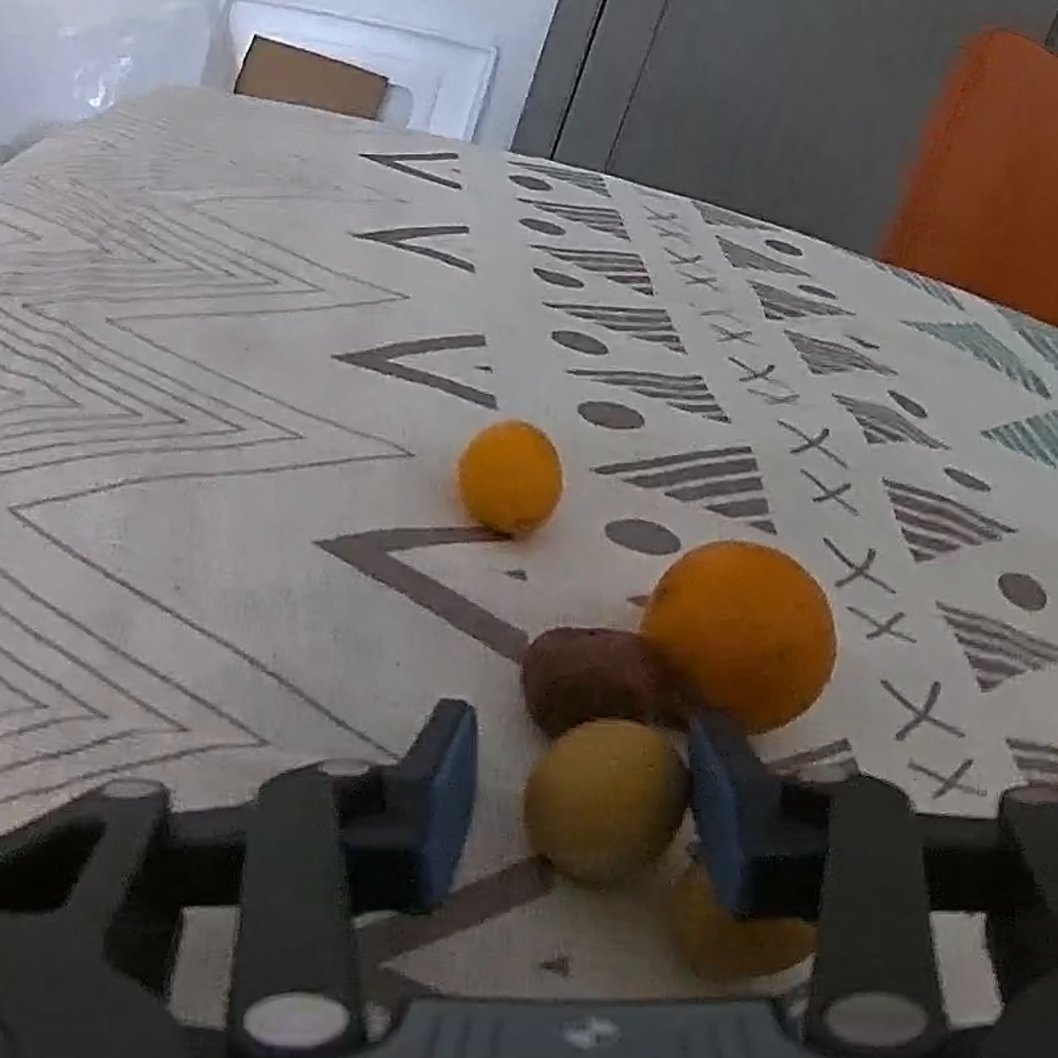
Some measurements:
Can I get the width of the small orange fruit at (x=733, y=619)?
roughly 38 millimetres
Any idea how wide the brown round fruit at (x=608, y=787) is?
roughly 24 millimetres
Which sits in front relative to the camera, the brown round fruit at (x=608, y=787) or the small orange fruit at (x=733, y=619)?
the brown round fruit
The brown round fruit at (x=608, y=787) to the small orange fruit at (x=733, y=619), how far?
roughly 47 millimetres
